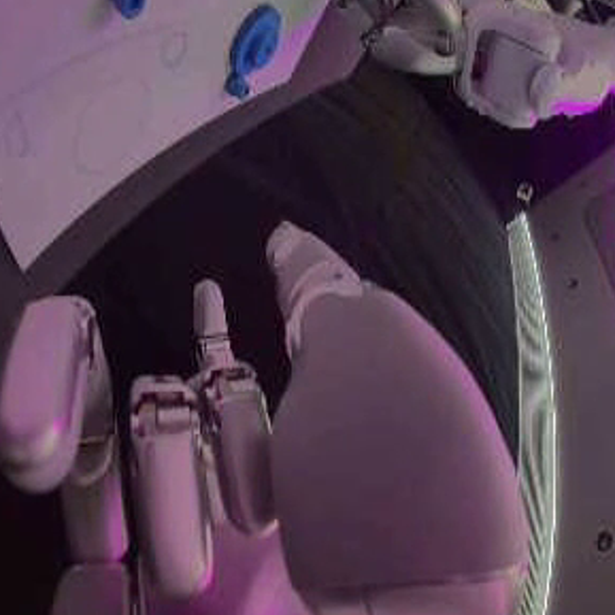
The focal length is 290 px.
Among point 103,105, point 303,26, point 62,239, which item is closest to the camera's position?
point 103,105

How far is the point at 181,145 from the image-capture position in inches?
11.11

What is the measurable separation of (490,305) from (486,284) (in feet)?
0.38

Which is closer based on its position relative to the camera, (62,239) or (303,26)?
(62,239)

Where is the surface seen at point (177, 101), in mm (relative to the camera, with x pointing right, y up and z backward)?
(-106, 143, -207)

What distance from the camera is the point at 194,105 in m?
0.23

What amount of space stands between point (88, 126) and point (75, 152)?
0.02 m

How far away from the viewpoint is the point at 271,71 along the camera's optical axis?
0.32m

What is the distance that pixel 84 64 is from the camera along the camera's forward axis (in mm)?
105

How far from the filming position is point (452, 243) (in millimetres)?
1436

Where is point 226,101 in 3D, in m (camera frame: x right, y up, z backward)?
(-0.084, 0.184, -0.281)

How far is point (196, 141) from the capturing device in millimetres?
304

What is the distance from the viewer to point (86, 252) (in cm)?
22.3

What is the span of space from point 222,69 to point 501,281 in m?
2.08

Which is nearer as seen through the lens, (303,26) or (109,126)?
(109,126)

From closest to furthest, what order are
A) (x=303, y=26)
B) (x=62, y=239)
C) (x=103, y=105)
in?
(x=103, y=105) < (x=62, y=239) < (x=303, y=26)

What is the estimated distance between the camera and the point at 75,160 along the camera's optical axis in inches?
5.57

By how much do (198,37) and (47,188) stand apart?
13.8 cm

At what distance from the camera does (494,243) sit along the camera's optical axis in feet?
6.33

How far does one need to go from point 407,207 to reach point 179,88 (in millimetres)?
1234

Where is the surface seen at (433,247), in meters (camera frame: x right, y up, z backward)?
(0.592, 0.233, -1.288)

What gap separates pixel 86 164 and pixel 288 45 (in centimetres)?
26.8

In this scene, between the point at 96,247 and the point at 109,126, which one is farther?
the point at 96,247
